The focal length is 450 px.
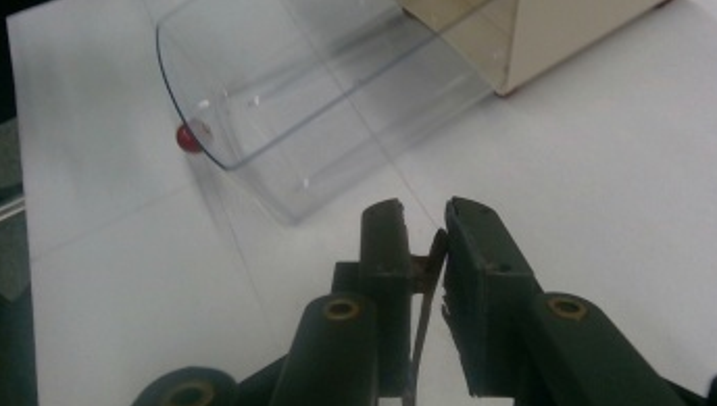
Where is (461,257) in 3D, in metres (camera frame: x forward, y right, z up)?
(0.085, 0.020, -0.010)

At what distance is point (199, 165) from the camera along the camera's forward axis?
0.884ft

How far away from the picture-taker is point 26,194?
11.13 inches

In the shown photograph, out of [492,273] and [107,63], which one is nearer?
[492,273]

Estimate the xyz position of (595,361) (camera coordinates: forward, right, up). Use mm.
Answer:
(56, 31, -20)

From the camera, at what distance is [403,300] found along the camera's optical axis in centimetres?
7.8

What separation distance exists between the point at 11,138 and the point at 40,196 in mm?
1366

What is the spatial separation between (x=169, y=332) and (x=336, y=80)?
173mm

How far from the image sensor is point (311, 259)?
223 millimetres

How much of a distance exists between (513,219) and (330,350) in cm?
17.2

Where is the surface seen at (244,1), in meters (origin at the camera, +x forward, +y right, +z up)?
(0.303, -0.074, 0.132)

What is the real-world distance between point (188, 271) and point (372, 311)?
0.184 metres

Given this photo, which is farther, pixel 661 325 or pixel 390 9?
pixel 390 9

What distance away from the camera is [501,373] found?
7.5 centimetres

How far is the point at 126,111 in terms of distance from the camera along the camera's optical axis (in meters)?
0.306

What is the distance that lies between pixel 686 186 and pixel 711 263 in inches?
1.59

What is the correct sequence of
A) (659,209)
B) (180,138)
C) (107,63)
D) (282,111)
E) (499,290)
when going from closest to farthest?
(499,290), (659,209), (180,138), (282,111), (107,63)

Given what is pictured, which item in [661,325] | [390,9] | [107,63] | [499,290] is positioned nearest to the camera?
[499,290]

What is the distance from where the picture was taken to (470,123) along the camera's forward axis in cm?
25.0

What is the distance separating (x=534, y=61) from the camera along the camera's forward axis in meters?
0.226

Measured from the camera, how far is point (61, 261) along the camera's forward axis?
0.822 feet

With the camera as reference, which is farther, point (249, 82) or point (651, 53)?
point (249, 82)

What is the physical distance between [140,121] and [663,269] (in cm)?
30.5
